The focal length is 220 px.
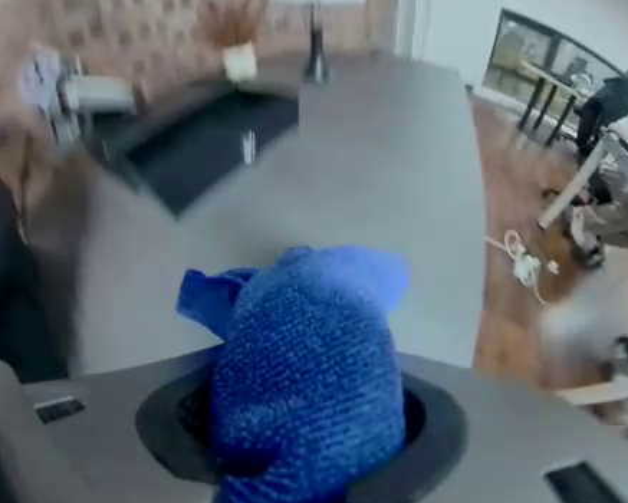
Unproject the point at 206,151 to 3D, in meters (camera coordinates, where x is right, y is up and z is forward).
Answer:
(-0.126, 0.117, 0.221)

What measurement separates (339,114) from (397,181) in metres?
0.199

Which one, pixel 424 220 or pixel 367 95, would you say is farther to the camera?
pixel 367 95

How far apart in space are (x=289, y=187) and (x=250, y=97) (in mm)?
233

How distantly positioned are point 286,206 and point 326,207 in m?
0.043

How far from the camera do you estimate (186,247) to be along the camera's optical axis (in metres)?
0.200

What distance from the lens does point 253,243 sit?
0.660 feet

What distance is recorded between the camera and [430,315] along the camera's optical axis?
0.526ft

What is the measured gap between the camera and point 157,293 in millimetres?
172

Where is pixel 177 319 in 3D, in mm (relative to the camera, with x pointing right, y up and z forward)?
(-114, -59, 160)

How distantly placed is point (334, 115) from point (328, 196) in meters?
0.212

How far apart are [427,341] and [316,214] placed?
0.151 m

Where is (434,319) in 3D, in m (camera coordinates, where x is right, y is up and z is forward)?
(0.095, -0.054, 0.158)

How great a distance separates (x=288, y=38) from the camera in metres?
0.871

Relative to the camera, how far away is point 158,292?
6.82 inches

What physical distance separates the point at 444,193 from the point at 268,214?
20.5 centimetres

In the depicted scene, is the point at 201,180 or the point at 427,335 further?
the point at 201,180

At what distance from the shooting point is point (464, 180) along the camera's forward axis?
244 millimetres

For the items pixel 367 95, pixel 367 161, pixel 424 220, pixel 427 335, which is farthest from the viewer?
pixel 367 95

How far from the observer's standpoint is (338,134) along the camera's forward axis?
30.5 centimetres

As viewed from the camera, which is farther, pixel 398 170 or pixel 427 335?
pixel 398 170

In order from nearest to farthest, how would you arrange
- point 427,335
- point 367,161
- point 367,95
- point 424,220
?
point 427,335 < point 424,220 < point 367,161 < point 367,95

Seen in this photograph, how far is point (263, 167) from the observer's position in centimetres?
26.6
